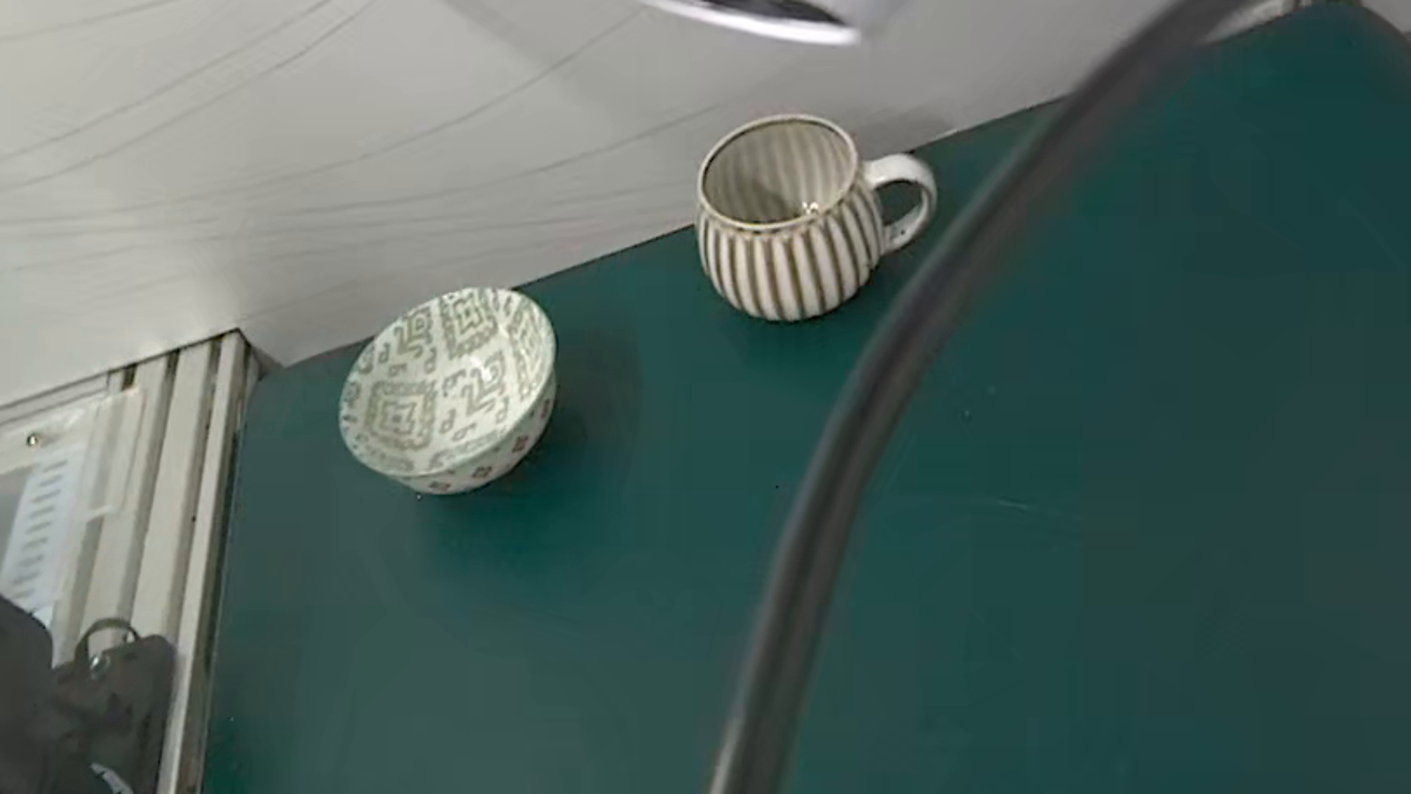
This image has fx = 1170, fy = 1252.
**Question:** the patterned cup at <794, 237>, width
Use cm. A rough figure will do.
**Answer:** 11cm

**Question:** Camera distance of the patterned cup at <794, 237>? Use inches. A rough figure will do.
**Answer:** 24in

